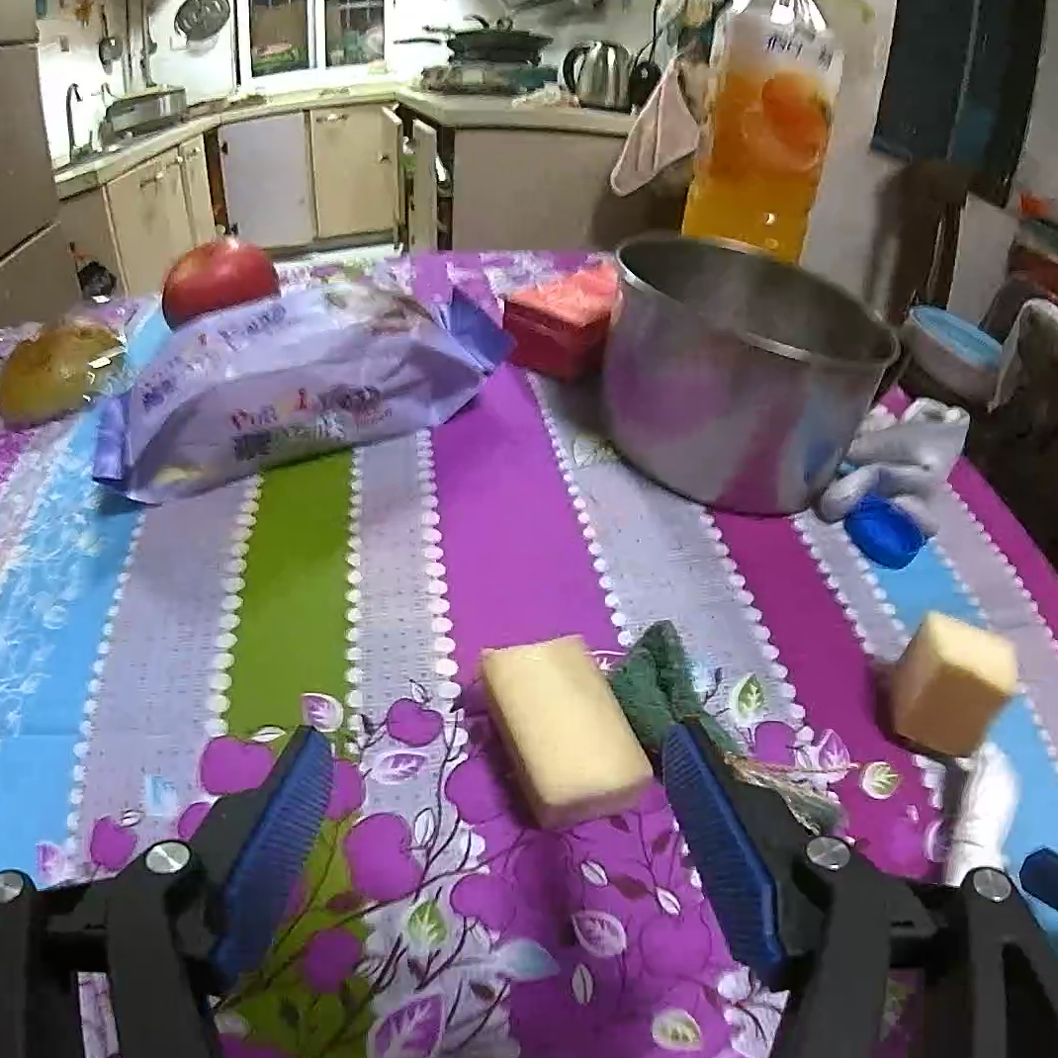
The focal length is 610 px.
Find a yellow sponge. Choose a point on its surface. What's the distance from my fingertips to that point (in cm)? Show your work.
Where the fingertips would meet: at (499, 745), depth ≈ 13.1 cm
Yellow sponge: at (565, 731), depth ≈ 16.3 cm
Forward = object depth - fingertip depth = 16.3 - 13.1 = 3.2 cm
Right of the fingertips ≈ 1.8 cm
Down from the fingertips ≈ 0.5 cm
Distance = sqrt(forward^2 + right^2 + down^2) = sqrt(3.2^2 + 1.8^2 + 0.5^2) = 3.7 cm
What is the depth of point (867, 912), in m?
0.060
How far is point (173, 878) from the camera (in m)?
0.066
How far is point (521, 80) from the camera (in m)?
1.383
